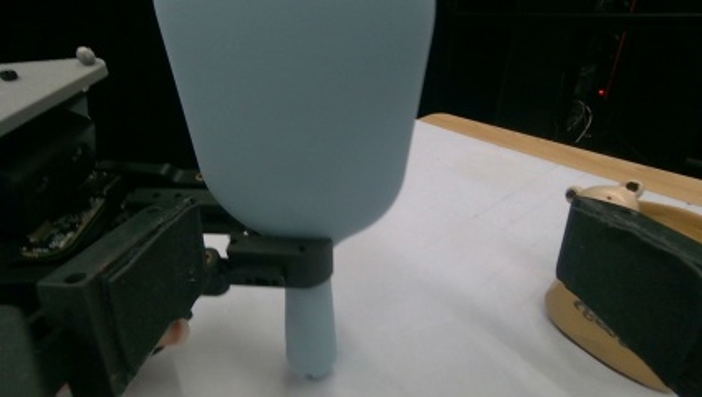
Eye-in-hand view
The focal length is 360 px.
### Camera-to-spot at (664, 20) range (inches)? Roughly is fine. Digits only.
31

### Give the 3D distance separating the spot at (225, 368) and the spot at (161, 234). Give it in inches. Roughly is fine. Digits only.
8

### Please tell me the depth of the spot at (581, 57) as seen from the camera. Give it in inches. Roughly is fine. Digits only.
61

